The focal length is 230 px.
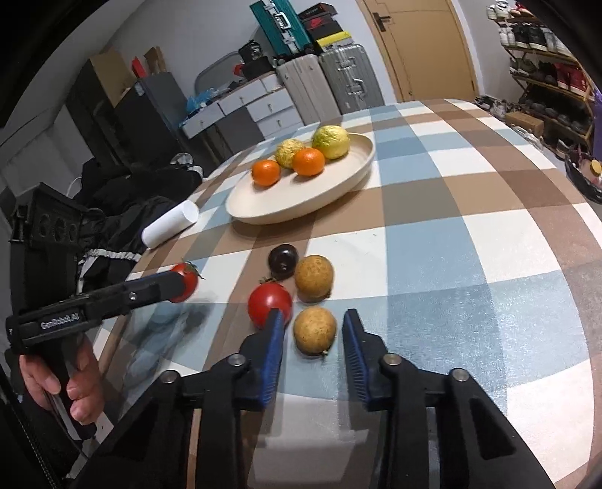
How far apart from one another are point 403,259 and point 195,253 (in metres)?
0.255

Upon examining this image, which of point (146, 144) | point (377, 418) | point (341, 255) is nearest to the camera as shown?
point (377, 418)

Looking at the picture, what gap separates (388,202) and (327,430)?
0.603 feet

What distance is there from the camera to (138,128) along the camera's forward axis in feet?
4.855

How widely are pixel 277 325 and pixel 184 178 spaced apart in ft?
2.929

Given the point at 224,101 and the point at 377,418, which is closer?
the point at 377,418

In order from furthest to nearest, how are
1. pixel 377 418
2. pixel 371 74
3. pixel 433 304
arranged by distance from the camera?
pixel 371 74
pixel 433 304
pixel 377 418

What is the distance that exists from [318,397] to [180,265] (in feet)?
0.439

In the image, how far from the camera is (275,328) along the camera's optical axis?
0.349ft

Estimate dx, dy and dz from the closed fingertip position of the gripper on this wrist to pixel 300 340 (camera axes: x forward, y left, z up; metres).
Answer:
(-0.011, 0.007, -0.006)

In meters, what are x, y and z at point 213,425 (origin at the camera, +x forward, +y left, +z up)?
(0.048, 0.027, -0.046)

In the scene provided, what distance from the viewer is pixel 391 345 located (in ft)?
0.375

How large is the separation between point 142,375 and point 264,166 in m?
0.300

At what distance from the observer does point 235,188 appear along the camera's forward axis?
30.5 cm

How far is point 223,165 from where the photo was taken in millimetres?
611

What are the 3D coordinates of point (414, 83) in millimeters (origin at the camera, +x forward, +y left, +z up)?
(1519, -955, 1651)

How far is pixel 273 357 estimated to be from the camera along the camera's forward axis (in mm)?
91

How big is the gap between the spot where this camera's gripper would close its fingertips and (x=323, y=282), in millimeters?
27

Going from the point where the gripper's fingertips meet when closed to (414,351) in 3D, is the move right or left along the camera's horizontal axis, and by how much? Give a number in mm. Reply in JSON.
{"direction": "right", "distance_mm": 53}

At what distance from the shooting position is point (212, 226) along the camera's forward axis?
1.043 ft

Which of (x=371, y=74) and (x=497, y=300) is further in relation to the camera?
(x=371, y=74)

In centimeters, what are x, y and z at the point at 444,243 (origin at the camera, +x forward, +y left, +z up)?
(14.3, -9.3, 1.2)

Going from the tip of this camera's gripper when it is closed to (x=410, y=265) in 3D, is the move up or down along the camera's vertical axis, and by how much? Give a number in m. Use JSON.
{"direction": "up", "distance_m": 0.034}

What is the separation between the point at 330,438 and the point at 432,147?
0.311 meters

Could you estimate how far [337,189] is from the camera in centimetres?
19.8

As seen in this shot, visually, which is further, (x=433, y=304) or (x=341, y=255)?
(x=341, y=255)

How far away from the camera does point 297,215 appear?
211 millimetres
